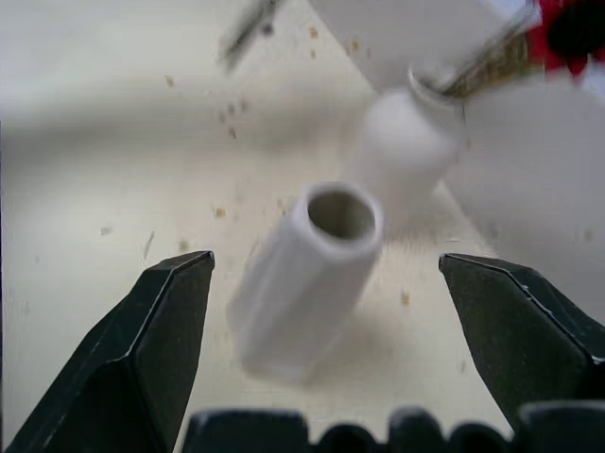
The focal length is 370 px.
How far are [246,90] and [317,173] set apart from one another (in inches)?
5.24

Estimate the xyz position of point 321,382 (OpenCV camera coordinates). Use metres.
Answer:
(0.017, 0.112, 0.265)

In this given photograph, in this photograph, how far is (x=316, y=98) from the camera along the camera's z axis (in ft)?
1.446

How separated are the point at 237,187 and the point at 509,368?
11.52 inches

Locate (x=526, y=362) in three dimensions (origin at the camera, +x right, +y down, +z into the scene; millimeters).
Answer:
(44, 26, 71)

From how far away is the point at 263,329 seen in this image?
0.697ft

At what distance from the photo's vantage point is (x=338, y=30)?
55.3 cm

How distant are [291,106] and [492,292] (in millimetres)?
377

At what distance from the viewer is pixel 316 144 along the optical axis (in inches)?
15.60

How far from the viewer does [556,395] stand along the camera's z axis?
2.51 inches

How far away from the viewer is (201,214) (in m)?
0.317

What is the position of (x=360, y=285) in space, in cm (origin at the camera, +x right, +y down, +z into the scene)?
(3.1, 3.0, 18.5)

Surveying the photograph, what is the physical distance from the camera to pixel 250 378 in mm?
254

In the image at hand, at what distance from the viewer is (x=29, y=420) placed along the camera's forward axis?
0.053m

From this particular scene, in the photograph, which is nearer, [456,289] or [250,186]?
[456,289]

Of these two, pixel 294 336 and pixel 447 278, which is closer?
pixel 447 278

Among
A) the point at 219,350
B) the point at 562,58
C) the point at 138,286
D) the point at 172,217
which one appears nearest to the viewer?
the point at 138,286

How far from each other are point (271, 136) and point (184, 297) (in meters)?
0.325

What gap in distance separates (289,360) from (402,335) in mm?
110

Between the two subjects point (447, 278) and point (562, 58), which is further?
point (562, 58)

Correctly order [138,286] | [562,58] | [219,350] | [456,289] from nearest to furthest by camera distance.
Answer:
[138,286]
[456,289]
[562,58]
[219,350]

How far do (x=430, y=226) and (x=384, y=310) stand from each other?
0.377 ft

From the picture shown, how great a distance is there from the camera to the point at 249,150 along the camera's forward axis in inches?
14.57
